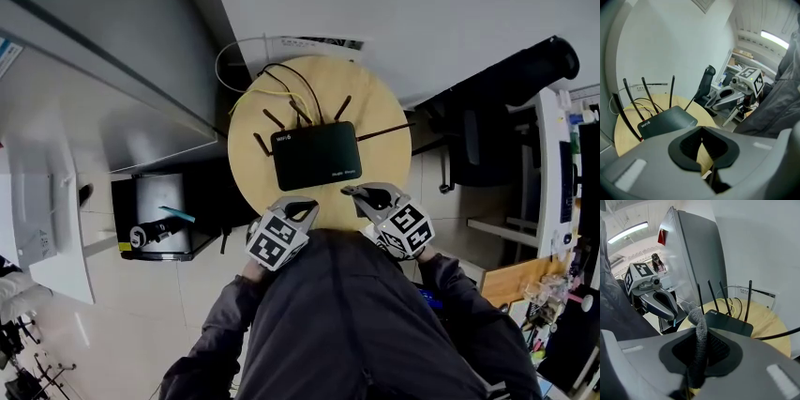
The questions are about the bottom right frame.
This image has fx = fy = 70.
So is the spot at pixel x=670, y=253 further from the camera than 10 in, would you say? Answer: Yes.
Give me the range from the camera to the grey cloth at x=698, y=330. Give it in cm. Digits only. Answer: 9.4
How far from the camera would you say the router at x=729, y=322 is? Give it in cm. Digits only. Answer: 28.4
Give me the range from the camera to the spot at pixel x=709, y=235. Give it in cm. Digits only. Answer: 46.3
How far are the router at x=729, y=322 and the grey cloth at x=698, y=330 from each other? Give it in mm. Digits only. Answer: 242
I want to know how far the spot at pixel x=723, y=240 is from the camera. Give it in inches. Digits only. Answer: 15.4
